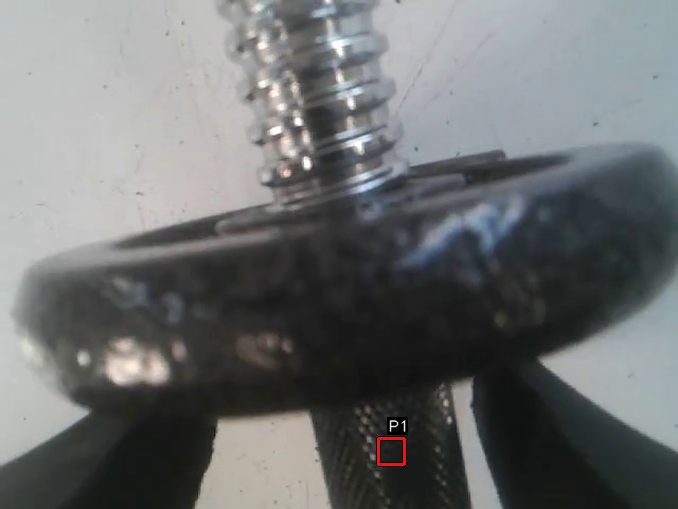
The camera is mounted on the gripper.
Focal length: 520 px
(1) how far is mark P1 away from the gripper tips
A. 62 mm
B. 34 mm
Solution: B.
